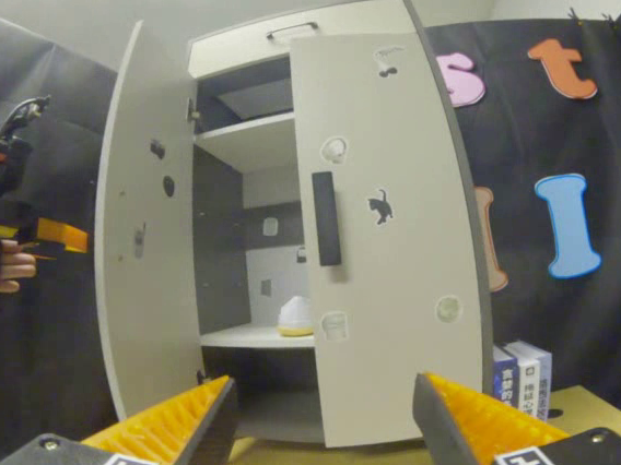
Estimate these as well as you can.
Operator: the depth at the pale shoe located at (295,314)? Answer in a sentence.
Robot: I'd say 24.0 inches.
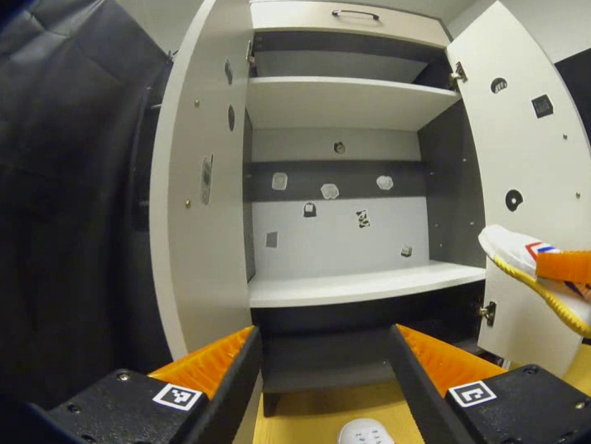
Operator: the depth at the shoe cabinet located at (340,158)? Answer in a sentence.
Robot: I'd say 26.7 inches.
